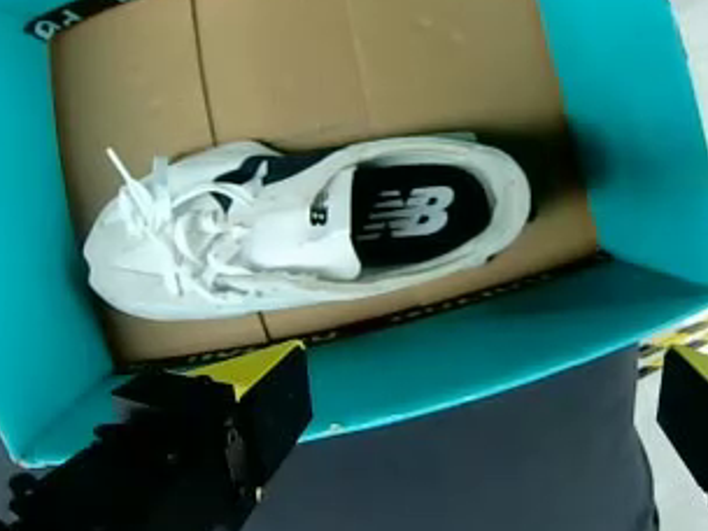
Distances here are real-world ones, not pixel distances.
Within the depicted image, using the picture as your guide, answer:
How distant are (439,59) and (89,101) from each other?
0.277m

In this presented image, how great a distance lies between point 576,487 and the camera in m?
0.378

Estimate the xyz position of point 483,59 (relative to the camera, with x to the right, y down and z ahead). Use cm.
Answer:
(8.8, -14.6, 31.8)

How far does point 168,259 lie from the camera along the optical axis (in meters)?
0.274

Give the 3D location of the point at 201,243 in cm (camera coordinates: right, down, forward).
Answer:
(-8.6, -1.0, 26.9)

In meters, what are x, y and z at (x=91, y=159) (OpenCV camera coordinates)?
(-0.213, -0.070, 0.346)

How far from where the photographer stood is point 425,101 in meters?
0.327

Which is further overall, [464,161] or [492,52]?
[492,52]

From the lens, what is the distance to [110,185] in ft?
1.144

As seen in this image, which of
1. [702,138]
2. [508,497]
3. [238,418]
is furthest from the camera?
[508,497]

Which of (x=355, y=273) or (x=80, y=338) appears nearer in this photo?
(x=355, y=273)

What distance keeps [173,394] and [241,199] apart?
192 mm

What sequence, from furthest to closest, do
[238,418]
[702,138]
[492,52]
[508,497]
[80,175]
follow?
[508,497]
[80,175]
[492,52]
[702,138]
[238,418]

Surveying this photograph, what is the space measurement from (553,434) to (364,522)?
178mm

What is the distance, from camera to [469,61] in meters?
0.319

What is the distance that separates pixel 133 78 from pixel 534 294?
330mm

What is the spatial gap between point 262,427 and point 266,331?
272 mm

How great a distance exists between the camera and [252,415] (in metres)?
0.090

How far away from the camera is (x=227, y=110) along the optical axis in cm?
33.6

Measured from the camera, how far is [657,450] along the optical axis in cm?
118.5

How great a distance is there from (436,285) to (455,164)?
11.3cm

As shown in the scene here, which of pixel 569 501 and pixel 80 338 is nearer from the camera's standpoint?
pixel 80 338

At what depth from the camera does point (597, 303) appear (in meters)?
0.247
